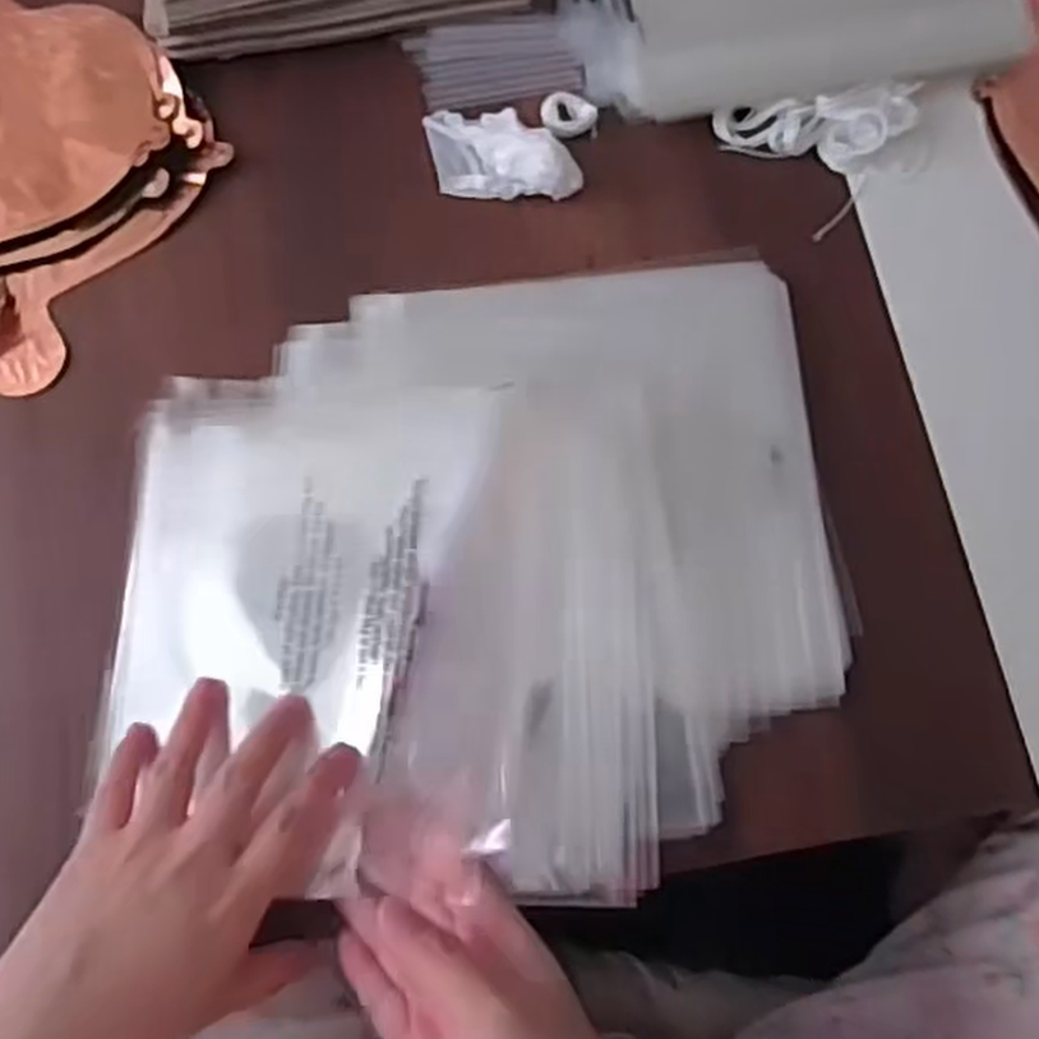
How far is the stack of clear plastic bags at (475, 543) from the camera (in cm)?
41.8
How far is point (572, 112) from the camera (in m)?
0.48
